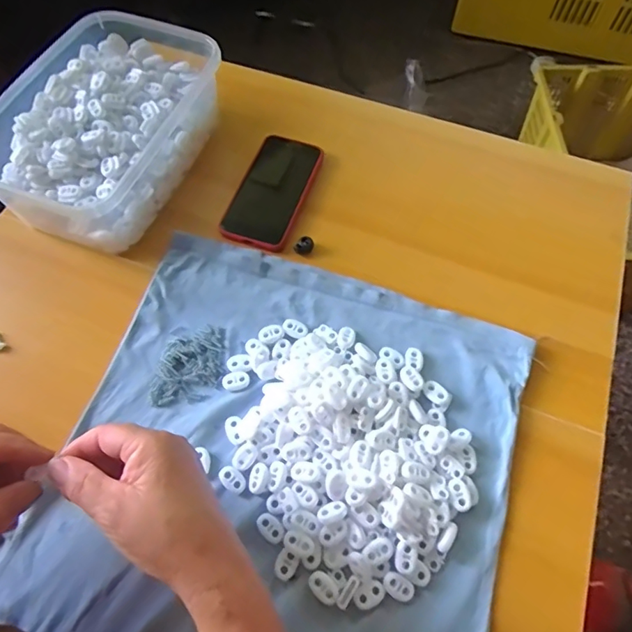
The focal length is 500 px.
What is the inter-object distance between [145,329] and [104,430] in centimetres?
14.2

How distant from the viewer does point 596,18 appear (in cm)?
129.5

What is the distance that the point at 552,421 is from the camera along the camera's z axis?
420 mm

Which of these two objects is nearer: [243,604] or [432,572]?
[243,604]

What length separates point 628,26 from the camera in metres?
1.30

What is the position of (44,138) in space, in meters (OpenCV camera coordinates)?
(-0.257, -0.169, 0.453)

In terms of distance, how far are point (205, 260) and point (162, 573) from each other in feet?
0.90

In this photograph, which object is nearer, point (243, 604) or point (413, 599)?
point (243, 604)

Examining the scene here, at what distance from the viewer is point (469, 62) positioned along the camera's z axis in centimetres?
140.2

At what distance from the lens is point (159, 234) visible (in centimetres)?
52.2

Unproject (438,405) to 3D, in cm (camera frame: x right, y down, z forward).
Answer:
(10.0, 7.3, 41.9)

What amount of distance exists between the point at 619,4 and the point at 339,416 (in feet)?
4.74

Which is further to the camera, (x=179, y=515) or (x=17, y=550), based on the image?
(x=17, y=550)

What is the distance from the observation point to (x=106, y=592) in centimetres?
36.4

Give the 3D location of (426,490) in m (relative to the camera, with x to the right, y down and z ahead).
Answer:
(0.081, 0.128, 0.380)

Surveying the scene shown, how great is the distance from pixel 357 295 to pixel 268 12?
1390 millimetres

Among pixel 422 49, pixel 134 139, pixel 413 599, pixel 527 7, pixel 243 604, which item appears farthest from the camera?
pixel 422 49

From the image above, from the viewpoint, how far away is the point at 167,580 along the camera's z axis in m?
0.28

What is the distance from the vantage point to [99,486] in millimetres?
297

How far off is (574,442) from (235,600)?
0.29m

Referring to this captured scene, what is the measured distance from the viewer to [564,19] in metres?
1.32

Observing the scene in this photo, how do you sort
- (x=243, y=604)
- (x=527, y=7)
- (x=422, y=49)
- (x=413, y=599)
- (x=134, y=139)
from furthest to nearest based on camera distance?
(x=422, y=49)
(x=527, y=7)
(x=134, y=139)
(x=413, y=599)
(x=243, y=604)

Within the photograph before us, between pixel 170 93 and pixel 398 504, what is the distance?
0.45 meters
